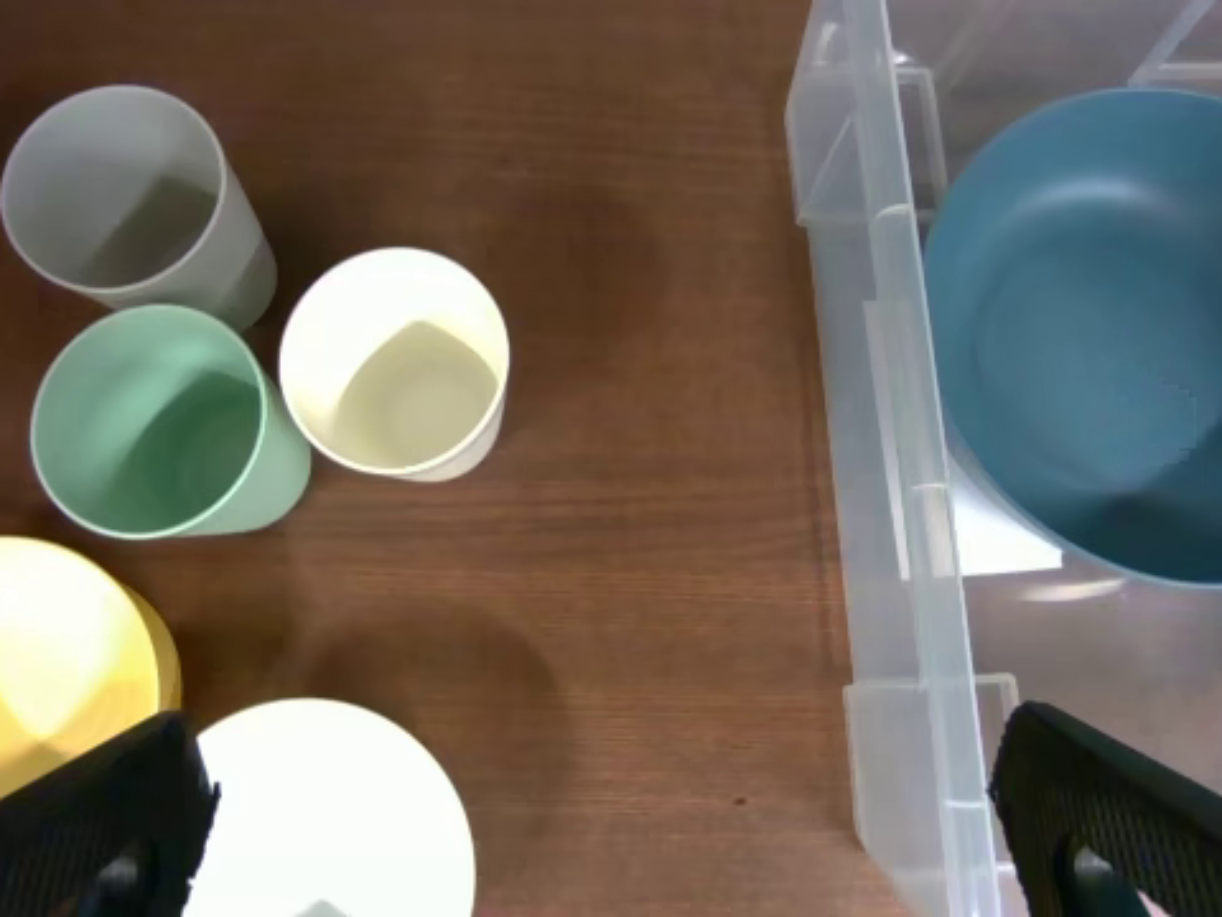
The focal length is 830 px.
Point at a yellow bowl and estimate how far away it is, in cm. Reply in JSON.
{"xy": [1, 658], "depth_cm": 32.7}
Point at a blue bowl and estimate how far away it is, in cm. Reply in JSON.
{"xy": [1177, 281], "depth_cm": 37.9}
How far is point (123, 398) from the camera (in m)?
0.302
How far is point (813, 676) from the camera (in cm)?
34.4
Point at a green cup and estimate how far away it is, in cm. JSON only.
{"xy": [169, 447], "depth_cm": 33.4}
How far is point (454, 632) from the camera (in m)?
0.341
